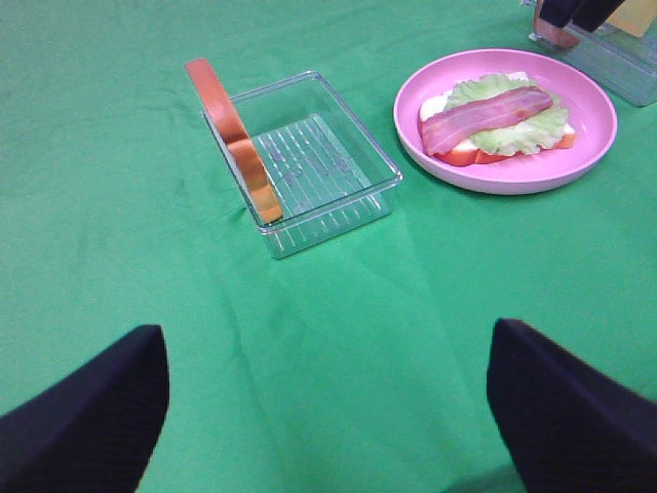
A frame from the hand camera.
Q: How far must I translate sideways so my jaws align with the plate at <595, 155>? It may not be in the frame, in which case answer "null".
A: 10 inches right.
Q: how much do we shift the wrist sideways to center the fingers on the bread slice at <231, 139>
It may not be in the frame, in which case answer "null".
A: 3 inches left.
